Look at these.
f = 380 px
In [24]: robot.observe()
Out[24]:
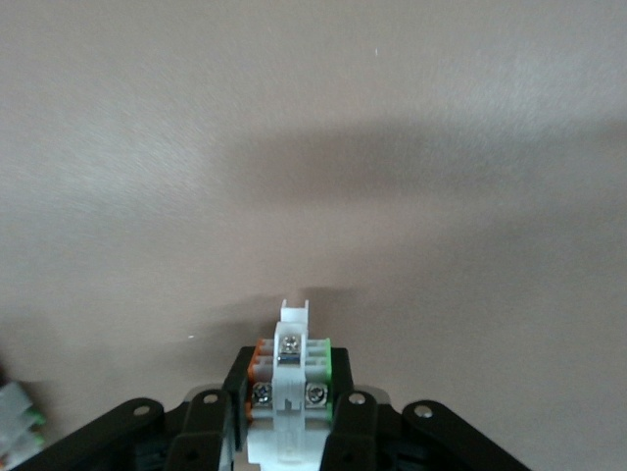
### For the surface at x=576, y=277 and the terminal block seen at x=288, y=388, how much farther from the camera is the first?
about 0.052 meters

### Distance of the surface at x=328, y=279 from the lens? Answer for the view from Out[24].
about 0.173 meters

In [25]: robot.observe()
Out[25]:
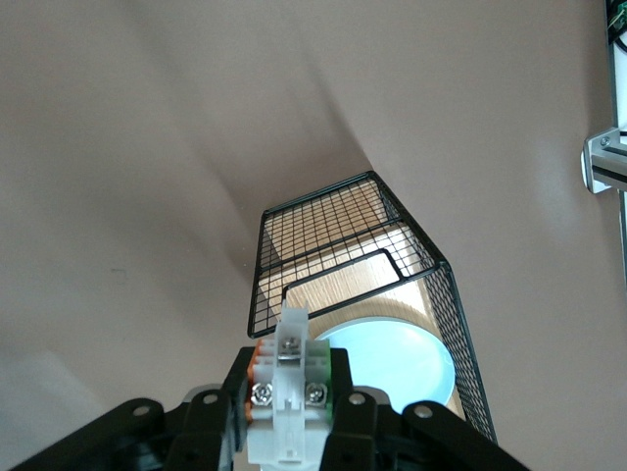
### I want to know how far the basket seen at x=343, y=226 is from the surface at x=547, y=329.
about 0.460 meters

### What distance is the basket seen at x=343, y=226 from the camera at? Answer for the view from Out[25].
about 0.390 meters

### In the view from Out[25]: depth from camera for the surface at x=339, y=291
about 0.378 meters

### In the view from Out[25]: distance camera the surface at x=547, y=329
about 0.629 meters

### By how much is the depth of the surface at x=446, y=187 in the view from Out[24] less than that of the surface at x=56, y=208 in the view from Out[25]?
0.315 meters

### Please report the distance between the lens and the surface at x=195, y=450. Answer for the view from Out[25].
about 0.087 meters

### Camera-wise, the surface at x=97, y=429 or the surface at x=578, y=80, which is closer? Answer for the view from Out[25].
the surface at x=97, y=429

